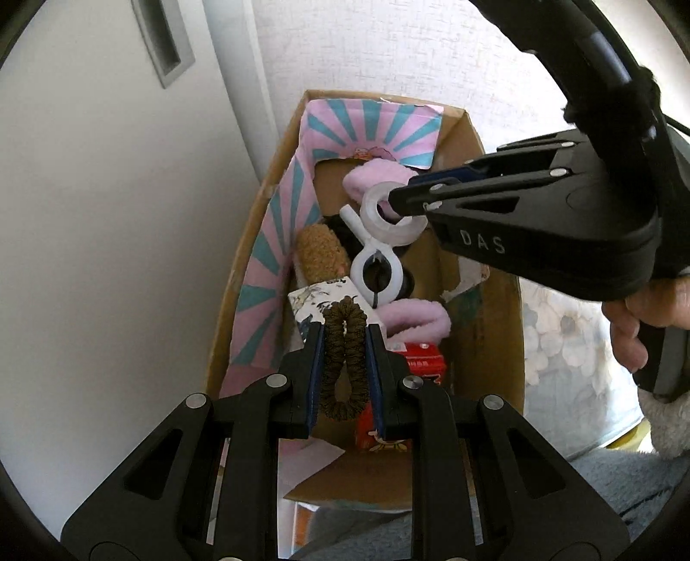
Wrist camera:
> is the red packet at 421,365 closer than 100 mm to the camera
Answer in JSON.
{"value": false}
> is the white plastic clip at 375,268 closer than 100 mm to the camera
Answer in JSON.
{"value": false}
> is the spot at pixel 275,319 closer than 150 mm to the camera
Answer in JSON.
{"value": false}
> is the spot at pixel 452,329 closer than 300 mm to the camera
Answer in JSON.
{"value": true}
> is the spot at pixel 500,298 closer than 70 mm to the camera
Answer in JSON.
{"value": false}
